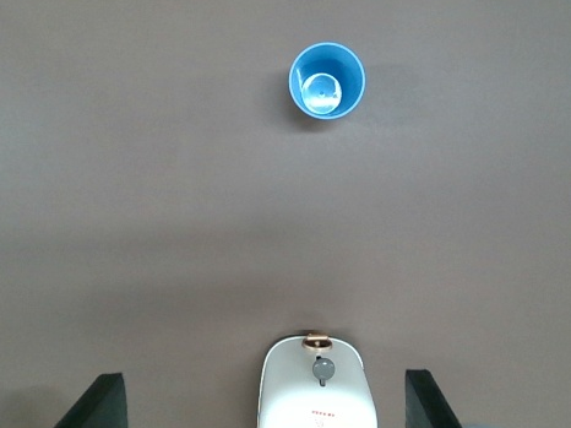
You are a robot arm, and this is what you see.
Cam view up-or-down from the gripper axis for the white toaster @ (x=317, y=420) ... down
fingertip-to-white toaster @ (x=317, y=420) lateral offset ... 35mm right
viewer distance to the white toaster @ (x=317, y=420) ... 495mm
